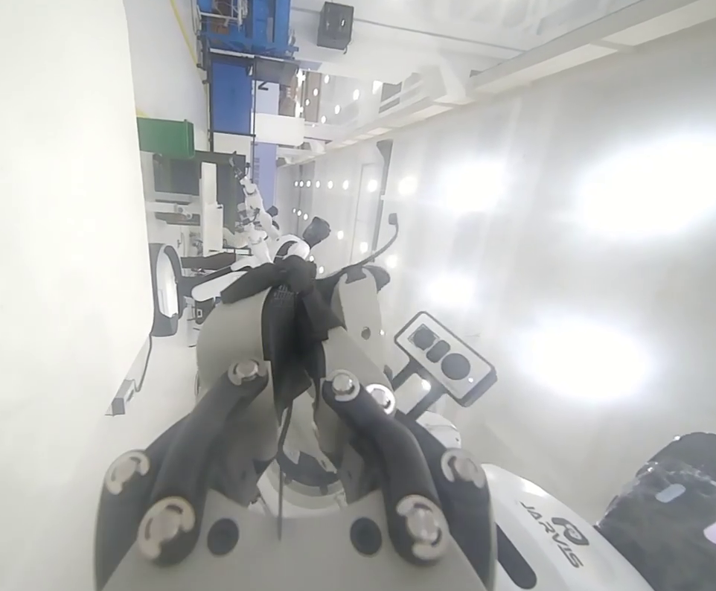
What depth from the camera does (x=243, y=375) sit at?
92mm

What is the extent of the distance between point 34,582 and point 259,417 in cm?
206.2

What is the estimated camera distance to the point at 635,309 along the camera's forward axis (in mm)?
3530

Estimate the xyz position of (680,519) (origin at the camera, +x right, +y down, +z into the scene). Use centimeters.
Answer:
(39.2, 28.0, 48.7)

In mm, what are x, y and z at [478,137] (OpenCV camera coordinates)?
(1514, -2091, 4770)

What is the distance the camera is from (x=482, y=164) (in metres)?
4.712

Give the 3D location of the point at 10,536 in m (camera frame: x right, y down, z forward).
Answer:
(-0.294, 0.204, 0.231)

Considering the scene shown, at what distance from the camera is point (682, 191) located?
3206 millimetres

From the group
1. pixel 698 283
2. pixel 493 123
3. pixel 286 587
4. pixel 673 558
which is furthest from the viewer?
pixel 493 123

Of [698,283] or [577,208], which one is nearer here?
[698,283]

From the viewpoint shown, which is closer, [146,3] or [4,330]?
[4,330]

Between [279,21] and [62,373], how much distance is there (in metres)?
5.475

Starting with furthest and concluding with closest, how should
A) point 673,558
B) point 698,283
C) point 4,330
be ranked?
point 698,283 > point 673,558 > point 4,330

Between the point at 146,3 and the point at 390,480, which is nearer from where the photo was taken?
the point at 390,480

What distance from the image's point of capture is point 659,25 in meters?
3.136

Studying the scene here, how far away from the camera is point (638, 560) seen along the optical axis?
493mm

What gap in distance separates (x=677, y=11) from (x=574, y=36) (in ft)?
2.610

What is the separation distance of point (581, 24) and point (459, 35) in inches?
53.54

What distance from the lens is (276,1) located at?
4183 millimetres

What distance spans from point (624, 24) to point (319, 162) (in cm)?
444.6

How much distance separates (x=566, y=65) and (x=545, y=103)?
0.348 metres

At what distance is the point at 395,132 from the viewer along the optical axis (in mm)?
6014

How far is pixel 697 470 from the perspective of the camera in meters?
0.520
